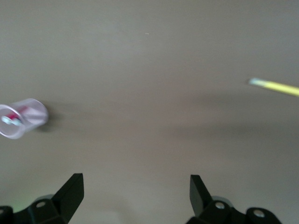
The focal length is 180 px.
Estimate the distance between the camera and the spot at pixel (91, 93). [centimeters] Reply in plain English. Maybe 52.0 centimetres.
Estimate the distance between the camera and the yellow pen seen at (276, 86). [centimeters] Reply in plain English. Maybe 44.6 centimetres.
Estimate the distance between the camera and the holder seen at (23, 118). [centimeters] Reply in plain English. Maybe 47.4 centimetres.
